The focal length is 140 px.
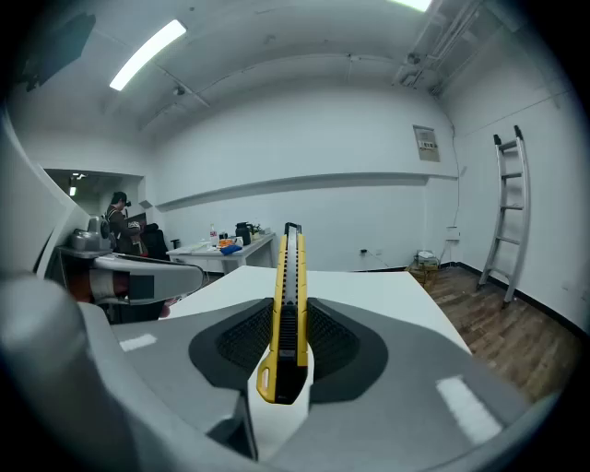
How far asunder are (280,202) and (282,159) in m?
0.602

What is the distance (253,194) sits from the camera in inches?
79.50

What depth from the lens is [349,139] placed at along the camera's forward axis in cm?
154.9

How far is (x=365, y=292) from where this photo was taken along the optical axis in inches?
16.33

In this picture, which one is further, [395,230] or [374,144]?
[395,230]

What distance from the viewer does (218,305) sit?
1.343ft

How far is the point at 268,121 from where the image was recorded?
1.681 m

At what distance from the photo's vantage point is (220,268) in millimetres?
2274

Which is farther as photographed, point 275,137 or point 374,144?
point 275,137

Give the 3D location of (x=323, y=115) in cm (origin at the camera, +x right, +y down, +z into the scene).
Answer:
(37.8, -158.4, 154.0)

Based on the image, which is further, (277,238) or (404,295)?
(277,238)

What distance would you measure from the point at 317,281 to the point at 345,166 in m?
1.614

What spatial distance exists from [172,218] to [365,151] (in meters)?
3.733

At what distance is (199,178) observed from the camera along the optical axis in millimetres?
2046

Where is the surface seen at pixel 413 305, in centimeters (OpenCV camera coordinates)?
(33.8, 20.8, 30.0)

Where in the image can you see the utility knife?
(288, 303)

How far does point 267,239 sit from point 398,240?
1.844 meters

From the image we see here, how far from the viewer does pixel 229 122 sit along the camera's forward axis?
1.776 metres

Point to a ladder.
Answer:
[508, 213]
